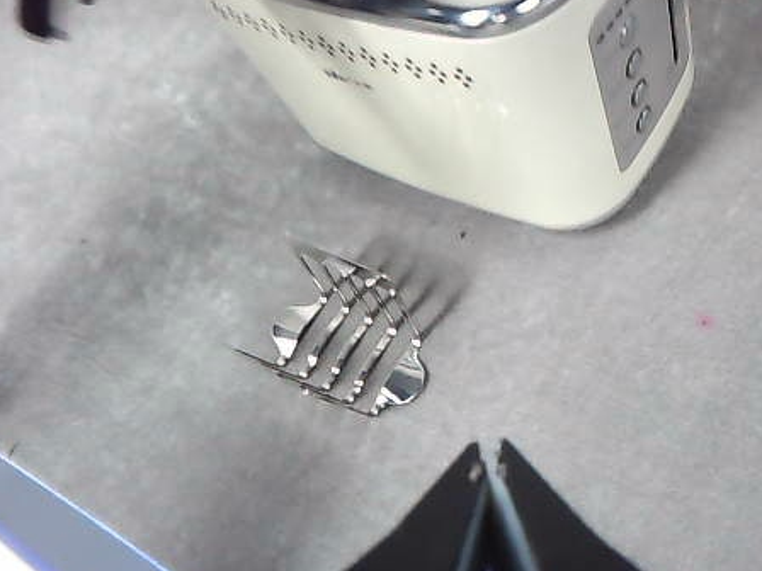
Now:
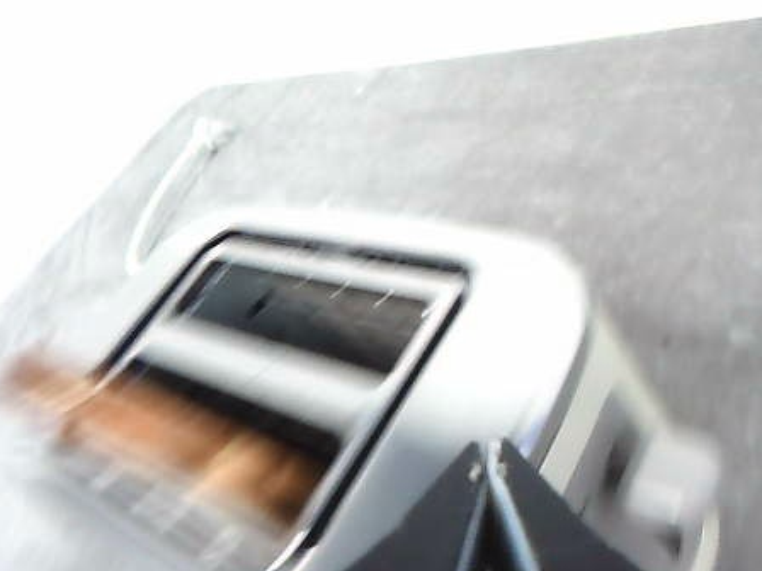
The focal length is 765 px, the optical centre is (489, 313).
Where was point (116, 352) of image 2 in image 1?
out of view
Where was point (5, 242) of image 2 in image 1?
out of view
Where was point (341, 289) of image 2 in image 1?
out of view
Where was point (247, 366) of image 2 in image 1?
out of view
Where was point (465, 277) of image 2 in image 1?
out of view
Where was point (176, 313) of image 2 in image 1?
out of view
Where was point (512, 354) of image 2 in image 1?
out of view
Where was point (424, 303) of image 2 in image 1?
out of view
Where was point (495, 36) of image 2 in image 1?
out of view
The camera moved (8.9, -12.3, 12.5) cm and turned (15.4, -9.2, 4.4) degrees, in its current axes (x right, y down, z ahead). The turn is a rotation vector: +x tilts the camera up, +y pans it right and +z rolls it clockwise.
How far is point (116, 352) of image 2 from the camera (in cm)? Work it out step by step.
Same point in image 1: out of view, so can't triangulate
Estimated depth ≈ 32.1 cm
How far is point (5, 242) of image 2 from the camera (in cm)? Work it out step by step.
Same point in image 1: out of view, so can't triangulate
Estimated depth ≈ 88.9 cm
